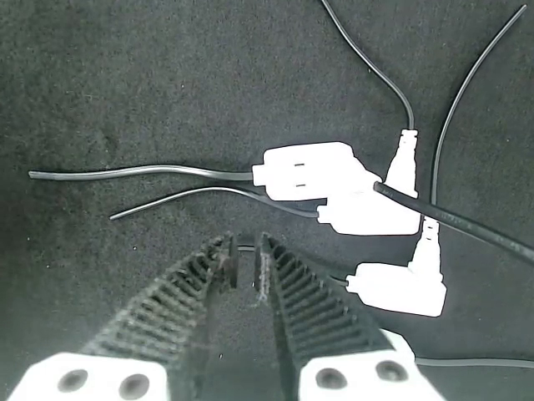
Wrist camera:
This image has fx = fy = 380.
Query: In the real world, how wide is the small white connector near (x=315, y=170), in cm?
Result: To fit around the small white connector near (x=315, y=170), the fingers should spread 3.4 cm.
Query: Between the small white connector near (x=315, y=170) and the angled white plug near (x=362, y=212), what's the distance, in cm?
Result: The 3D distance between the small white connector near (x=315, y=170) and the angled white plug near (x=362, y=212) comes to 3.9 cm.
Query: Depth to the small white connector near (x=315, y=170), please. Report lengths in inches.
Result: Seen from the camera, the small white connector near (x=315, y=170) lies at a depth of 8.6 in.
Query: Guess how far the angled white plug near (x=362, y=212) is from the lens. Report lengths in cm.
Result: The camera is separated from the angled white plug near (x=362, y=212) by 22.7 cm.
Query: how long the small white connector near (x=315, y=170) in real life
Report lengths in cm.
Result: The object referred to as the small white connector near (x=315, y=170) is roughly 6.5 cm long.
